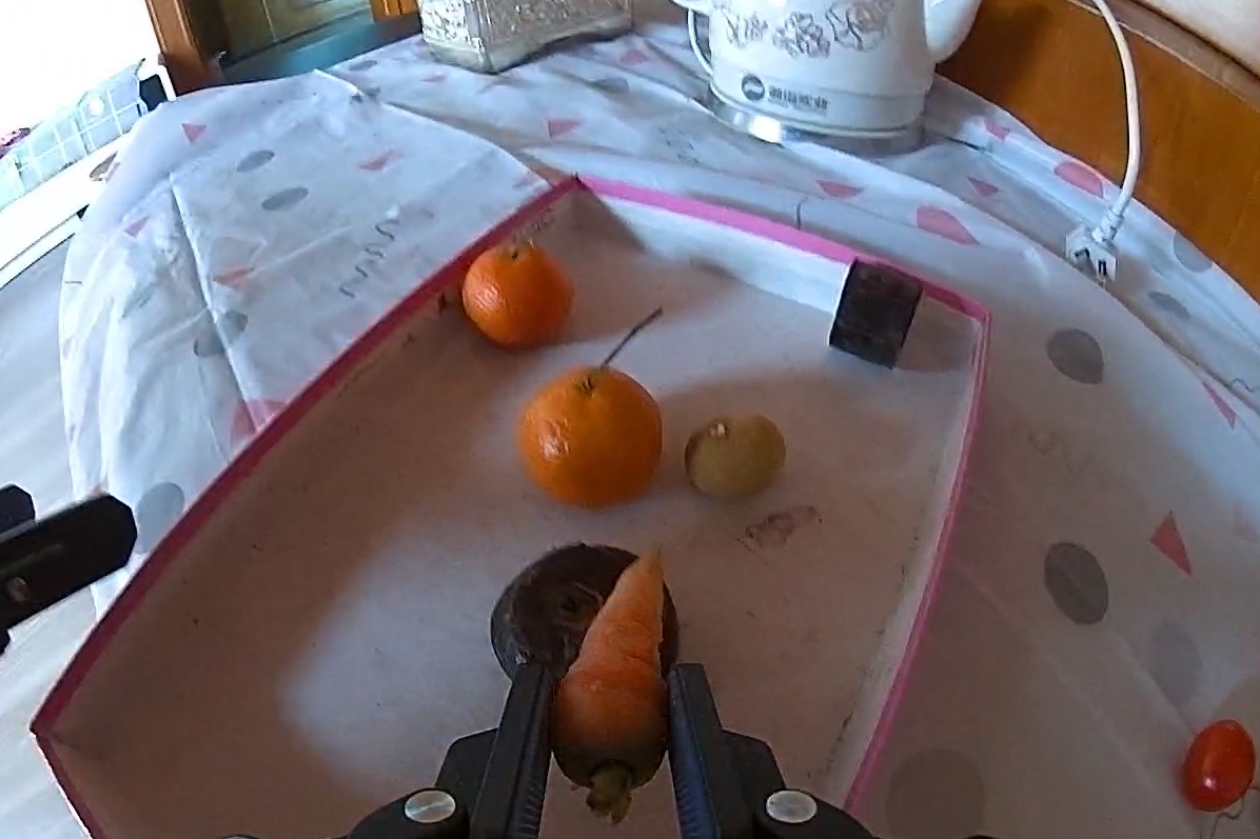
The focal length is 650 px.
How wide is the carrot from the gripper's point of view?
About 1.9 cm
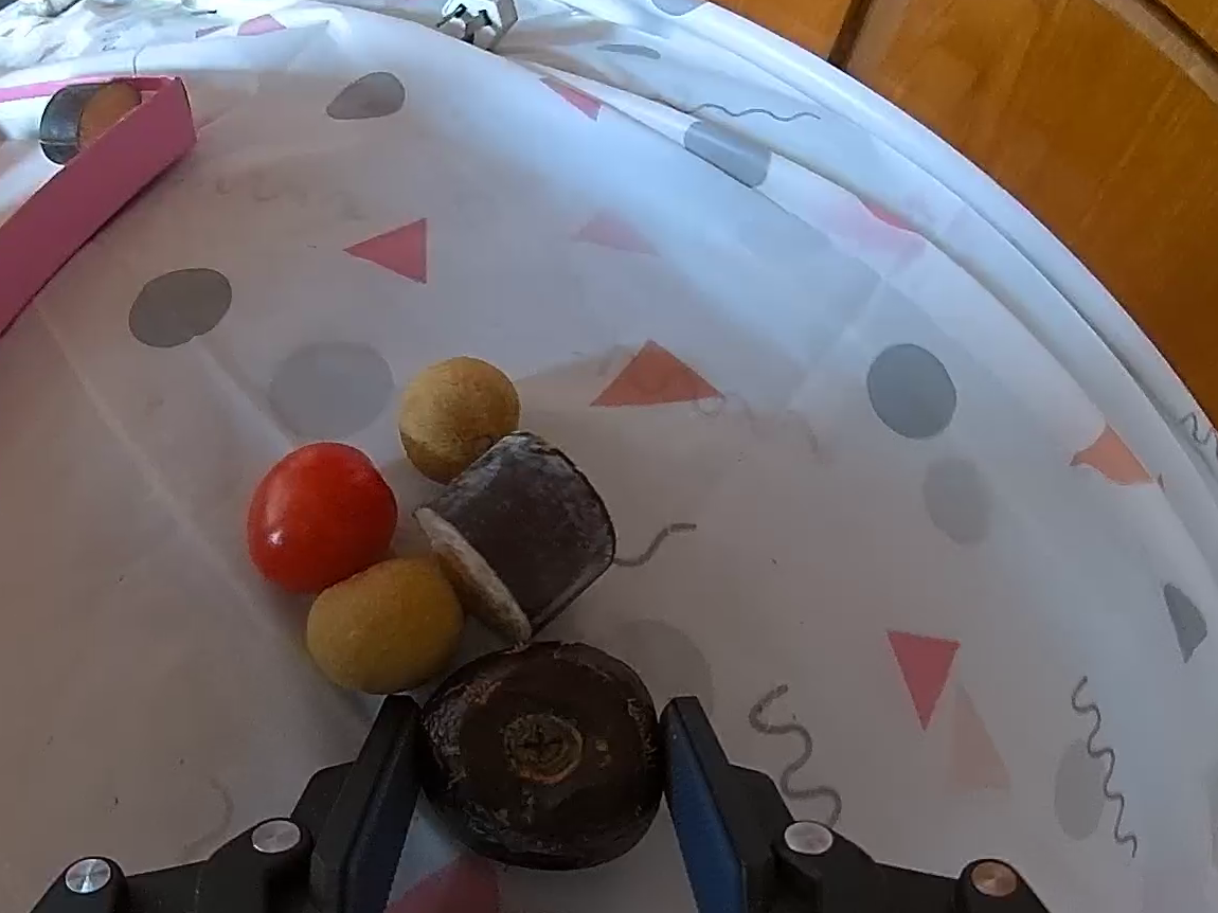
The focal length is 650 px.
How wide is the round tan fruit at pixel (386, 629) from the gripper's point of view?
About 2.8 cm
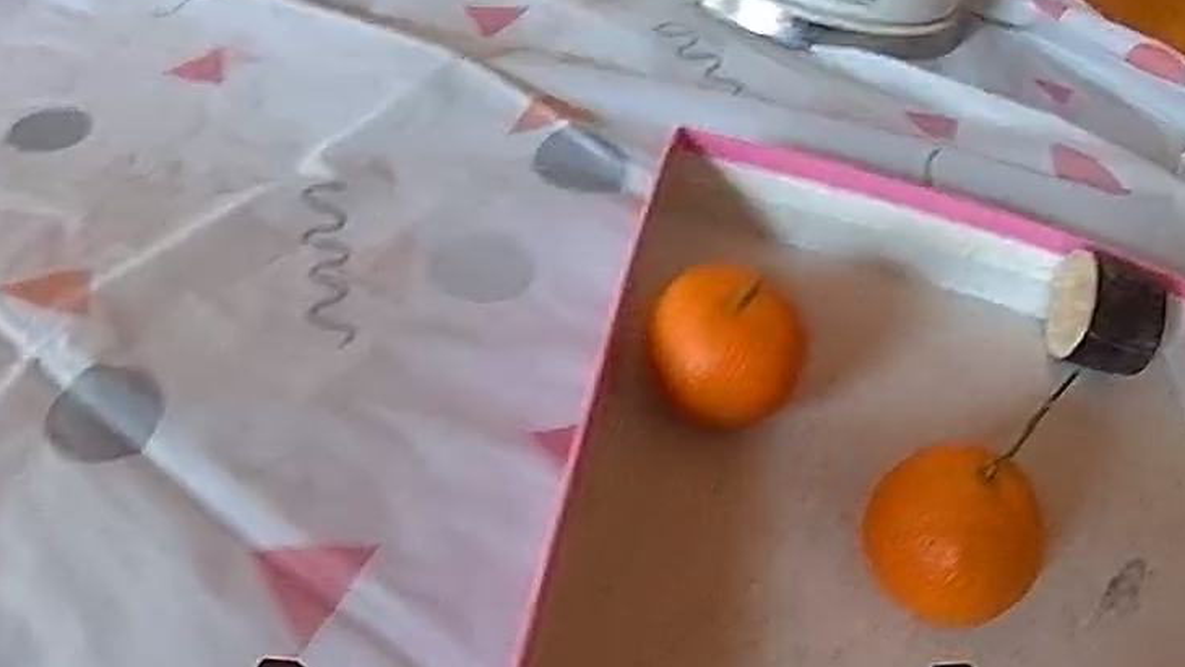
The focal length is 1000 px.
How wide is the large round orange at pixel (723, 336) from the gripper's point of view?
About 3.8 cm
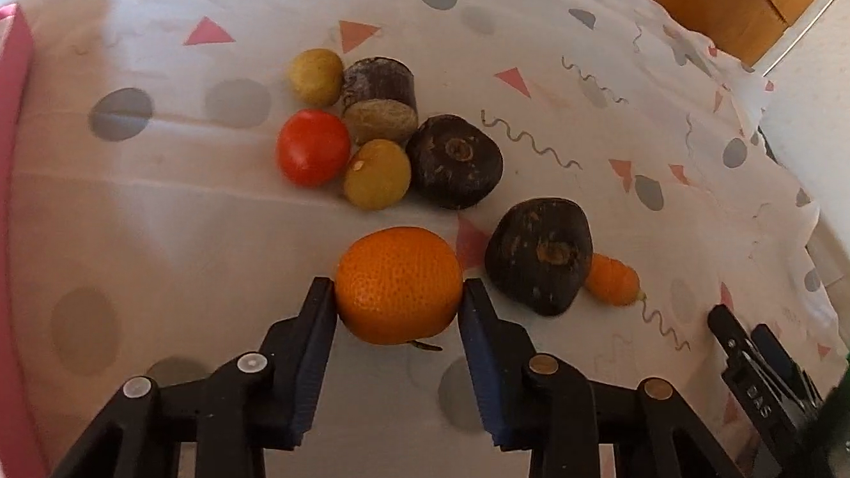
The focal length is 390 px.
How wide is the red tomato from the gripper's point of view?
About 2.8 cm
